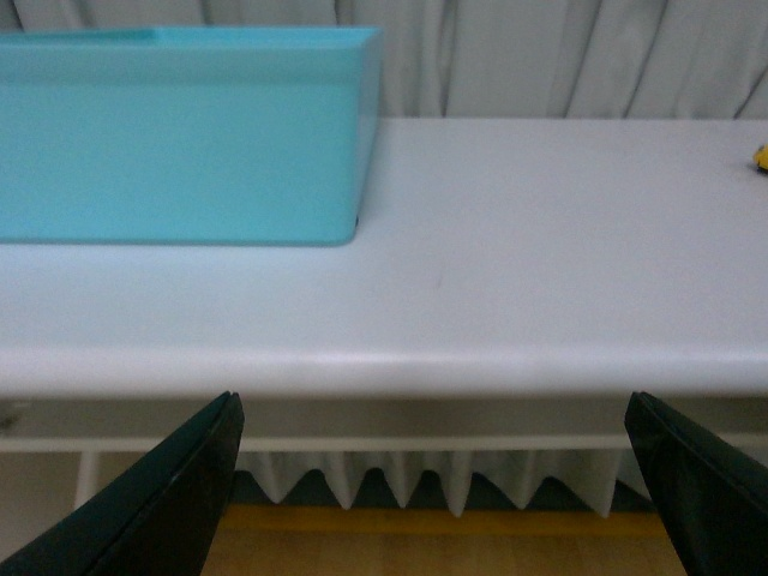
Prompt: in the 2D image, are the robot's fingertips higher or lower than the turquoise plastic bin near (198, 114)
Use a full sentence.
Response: In the 2D image, the robot's fingertips appear lower than the turquoise plastic bin near (198, 114).

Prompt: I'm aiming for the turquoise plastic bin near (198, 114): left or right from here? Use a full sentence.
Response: Horizontally, the turquoise plastic bin near (198, 114) is offset from the gripper to the left.

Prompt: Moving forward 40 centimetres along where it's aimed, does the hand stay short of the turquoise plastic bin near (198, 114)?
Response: No

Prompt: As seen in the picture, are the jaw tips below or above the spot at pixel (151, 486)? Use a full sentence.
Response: In the picture, the jaw tips are above the spot at pixel (151, 486).

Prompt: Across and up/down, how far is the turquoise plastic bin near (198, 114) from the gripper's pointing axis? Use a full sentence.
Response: The sideways and vertical offset from the gripper's axis to the turquoise plastic bin near (198, 114) is 10.8 centimetres to the left and 2.5 centimetres up.

